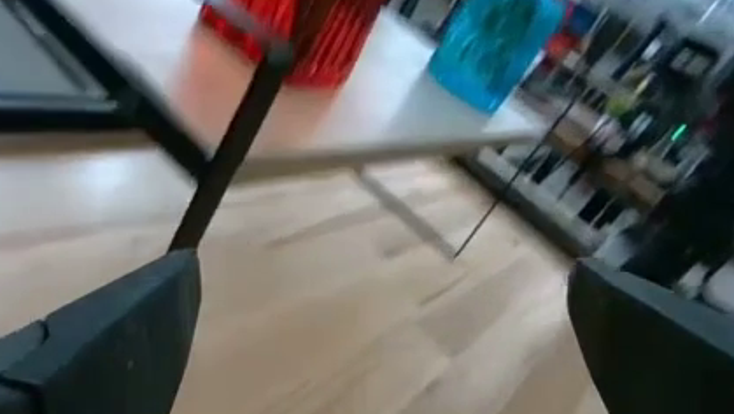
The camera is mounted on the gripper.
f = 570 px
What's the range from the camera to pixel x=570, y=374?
48.4 cm.
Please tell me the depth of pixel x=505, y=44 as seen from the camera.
39.7 cm.
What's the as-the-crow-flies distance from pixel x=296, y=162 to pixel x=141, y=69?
5.4 cm.
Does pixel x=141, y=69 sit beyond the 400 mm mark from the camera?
No.
